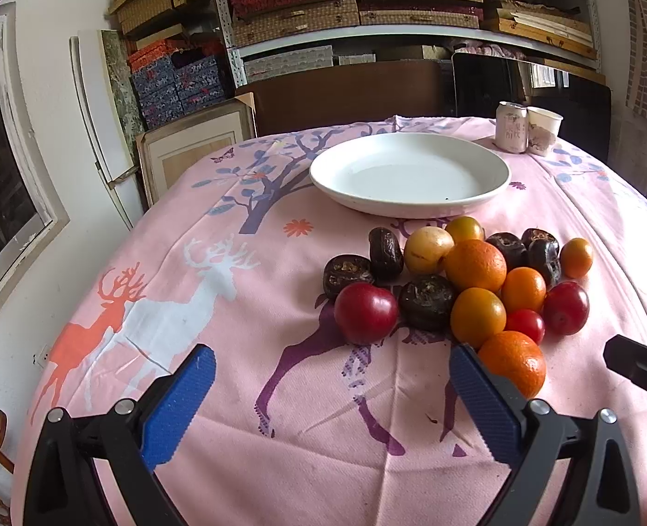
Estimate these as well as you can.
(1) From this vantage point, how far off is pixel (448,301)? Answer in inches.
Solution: 6.9
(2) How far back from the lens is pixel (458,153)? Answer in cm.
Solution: 37.6
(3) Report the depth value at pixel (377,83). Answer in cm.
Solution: 101.1
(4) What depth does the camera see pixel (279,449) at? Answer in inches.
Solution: 5.4
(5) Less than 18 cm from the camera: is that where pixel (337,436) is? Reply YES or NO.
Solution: YES.
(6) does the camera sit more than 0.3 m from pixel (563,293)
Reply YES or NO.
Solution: NO.
